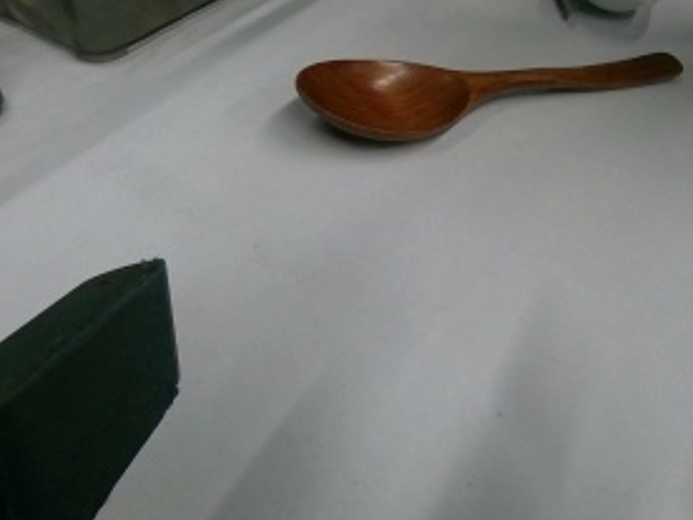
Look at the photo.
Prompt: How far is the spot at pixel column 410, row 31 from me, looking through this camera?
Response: 0.245 meters

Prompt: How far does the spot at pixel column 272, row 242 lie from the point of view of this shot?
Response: 0.164 meters

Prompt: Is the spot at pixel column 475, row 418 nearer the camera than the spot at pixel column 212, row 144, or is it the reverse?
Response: the spot at pixel column 475, row 418

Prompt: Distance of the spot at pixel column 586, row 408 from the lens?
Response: 0.139 meters

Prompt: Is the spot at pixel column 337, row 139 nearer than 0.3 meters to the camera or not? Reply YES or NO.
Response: YES

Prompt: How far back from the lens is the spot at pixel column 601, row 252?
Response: 0.173 meters

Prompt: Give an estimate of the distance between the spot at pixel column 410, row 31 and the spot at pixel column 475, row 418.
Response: 0.181 meters

